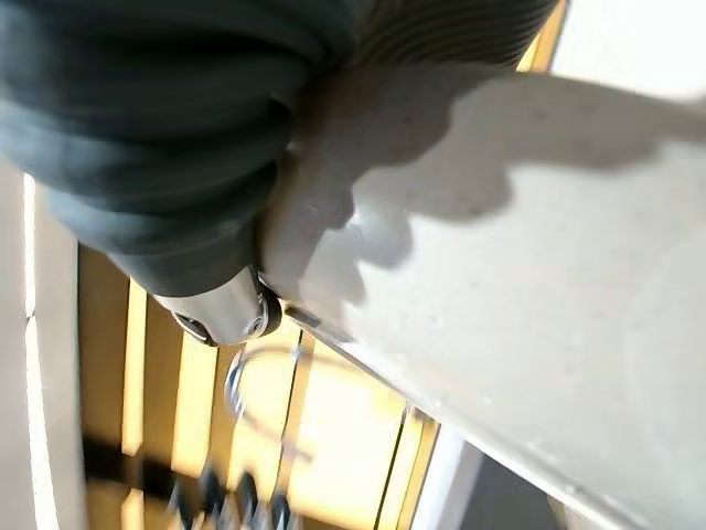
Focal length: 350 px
Give me the depth of point column 192, row 290.
A) 77 mm
B) 166 mm
A) 77 mm
How far back from the lens is point column 448, row 223?
A) 62 mm
B) 19 mm
C) 110 mm
D) 35 mm
A) 62 mm
What's the distance to point column 386, row 272 from the camera position?
A) 50 mm
B) 70 mm
B) 70 mm
What's the depth of point column 82, row 101 in this frame?
A) 104 mm
B) 44 mm
C) 67 mm
D) 28 mm
B) 44 mm
how far away is point column 375, row 331 from the camera in this shot
A) 132 mm
B) 45 mm
C) 77 mm
D) 226 mm
C) 77 mm
What depth does the camera see point column 341, row 218 at?
A) 50 mm
B) 74 mm
C) 109 mm
B) 74 mm
Tell me the distance between the camera and point column 392, row 195.
A) 124 mm
B) 66 mm
B) 66 mm
